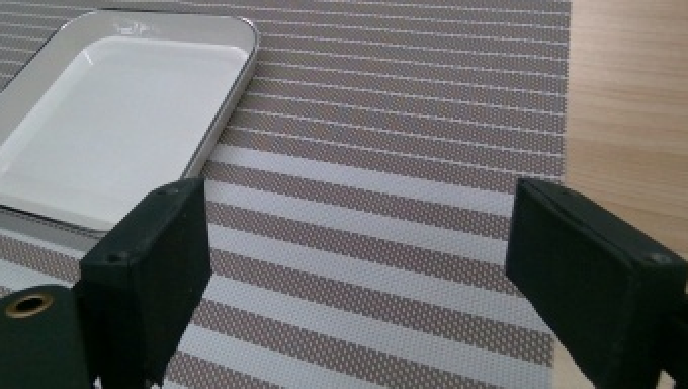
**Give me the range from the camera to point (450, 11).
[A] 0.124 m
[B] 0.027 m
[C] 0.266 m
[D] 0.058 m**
C

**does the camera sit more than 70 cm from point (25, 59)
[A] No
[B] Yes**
A

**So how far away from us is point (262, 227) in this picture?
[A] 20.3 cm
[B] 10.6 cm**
A

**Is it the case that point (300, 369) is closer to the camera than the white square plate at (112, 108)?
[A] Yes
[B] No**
A

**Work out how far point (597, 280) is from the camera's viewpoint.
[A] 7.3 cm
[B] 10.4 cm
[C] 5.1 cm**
A

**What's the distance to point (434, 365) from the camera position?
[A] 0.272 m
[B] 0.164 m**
B

